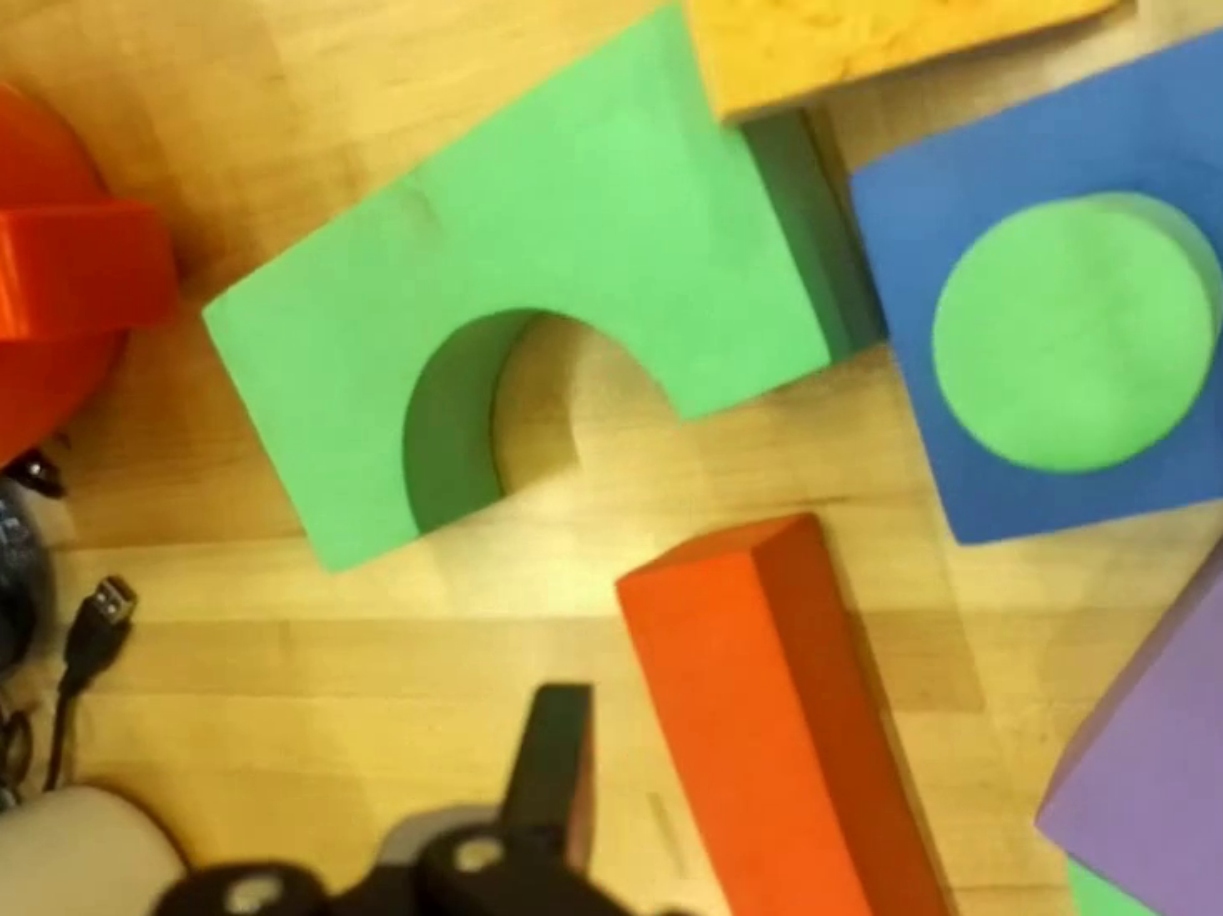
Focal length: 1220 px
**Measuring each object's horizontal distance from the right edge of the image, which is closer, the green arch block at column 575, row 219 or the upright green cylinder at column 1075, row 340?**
The upright green cylinder

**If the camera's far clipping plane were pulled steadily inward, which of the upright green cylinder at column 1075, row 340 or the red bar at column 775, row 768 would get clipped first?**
The red bar

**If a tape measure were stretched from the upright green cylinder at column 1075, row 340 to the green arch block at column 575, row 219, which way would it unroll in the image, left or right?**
Left

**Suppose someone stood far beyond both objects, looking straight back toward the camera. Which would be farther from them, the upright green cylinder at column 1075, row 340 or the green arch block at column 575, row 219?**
The upright green cylinder

